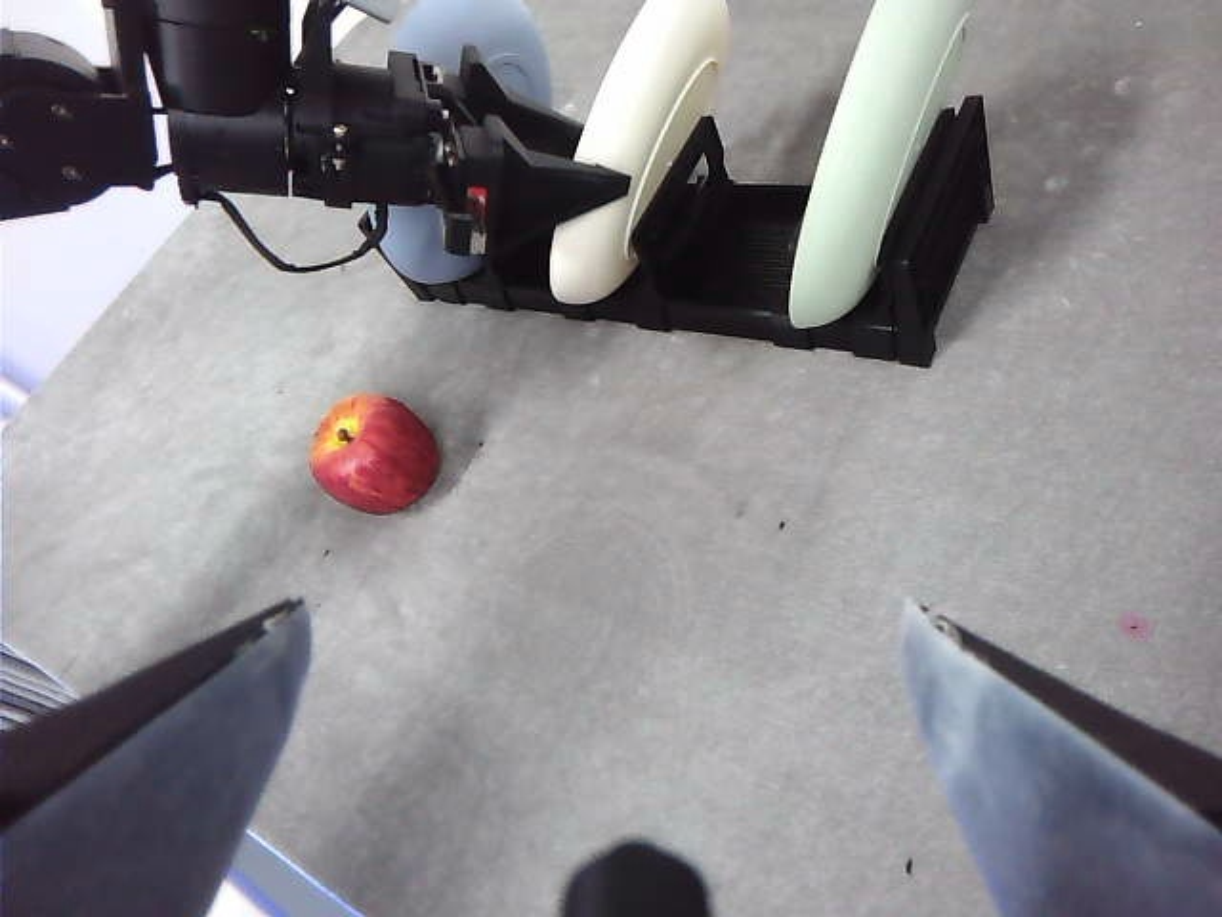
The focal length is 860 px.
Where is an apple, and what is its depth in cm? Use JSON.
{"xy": [375, 459], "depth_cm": 50.4}
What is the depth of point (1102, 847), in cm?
9.0
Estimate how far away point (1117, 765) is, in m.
0.087
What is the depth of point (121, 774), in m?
0.084
